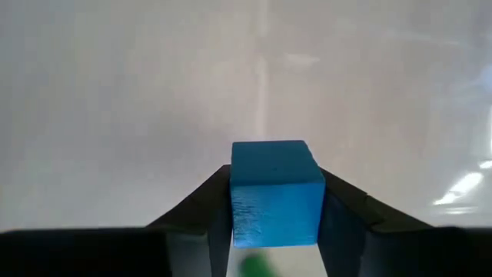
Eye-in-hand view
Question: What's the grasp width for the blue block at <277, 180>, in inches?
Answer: 1.2 inches.

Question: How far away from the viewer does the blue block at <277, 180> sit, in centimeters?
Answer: 8.3 centimeters.

